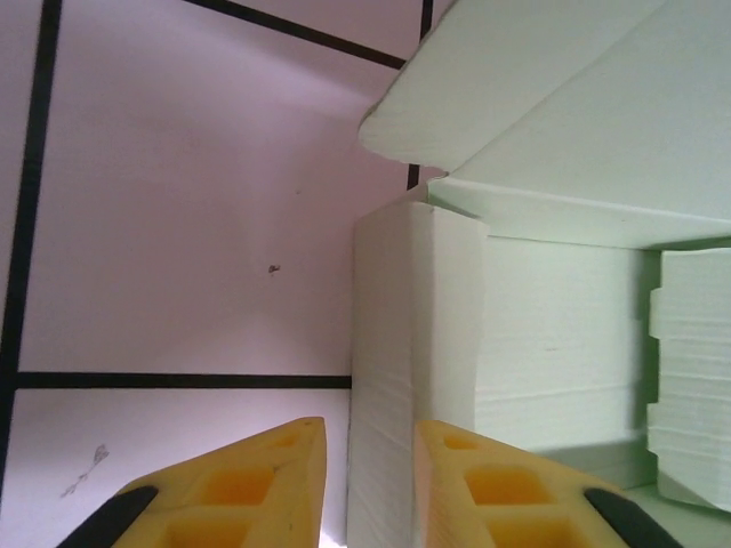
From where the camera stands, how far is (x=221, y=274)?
0.401 ft

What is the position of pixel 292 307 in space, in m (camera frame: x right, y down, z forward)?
(-0.020, 0.009, 0.131)

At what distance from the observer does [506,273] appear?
164mm

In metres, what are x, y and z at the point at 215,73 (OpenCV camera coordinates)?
(-0.040, -0.055, 0.122)

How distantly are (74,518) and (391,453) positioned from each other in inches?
3.07

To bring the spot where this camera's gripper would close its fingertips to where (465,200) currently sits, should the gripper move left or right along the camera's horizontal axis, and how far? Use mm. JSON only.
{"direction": "right", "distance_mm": 25}

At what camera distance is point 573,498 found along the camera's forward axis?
61 millimetres

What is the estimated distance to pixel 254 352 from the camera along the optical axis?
0.413ft

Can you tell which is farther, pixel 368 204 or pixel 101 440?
pixel 368 204

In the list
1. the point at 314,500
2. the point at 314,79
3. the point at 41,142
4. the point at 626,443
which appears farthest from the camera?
the point at 626,443

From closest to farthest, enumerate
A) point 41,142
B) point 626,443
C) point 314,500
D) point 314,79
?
1. point 314,500
2. point 41,142
3. point 314,79
4. point 626,443

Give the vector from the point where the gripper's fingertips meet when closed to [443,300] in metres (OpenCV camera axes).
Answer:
(0.016, -0.029, 0.005)

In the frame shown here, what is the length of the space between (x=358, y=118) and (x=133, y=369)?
96 millimetres

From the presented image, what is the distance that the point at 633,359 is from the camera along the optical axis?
19.3 centimetres

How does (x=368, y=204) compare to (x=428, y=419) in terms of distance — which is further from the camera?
(x=368, y=204)

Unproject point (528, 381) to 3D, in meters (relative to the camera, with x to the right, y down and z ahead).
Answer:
(0.062, 0.039, 0.168)

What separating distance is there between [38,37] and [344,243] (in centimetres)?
9.0

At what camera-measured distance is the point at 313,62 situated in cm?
13.4

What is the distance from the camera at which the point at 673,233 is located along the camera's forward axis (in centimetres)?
15.7

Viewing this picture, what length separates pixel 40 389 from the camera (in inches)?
4.13

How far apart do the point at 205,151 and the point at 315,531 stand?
0.095 meters

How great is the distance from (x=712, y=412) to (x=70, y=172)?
229 mm

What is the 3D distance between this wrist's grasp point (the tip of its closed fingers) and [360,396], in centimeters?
3.5

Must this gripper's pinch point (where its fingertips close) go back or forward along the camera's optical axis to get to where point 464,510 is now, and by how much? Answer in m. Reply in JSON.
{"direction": "back", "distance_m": 0.035}

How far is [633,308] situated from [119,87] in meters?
0.204

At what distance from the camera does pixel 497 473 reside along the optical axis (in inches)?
2.78
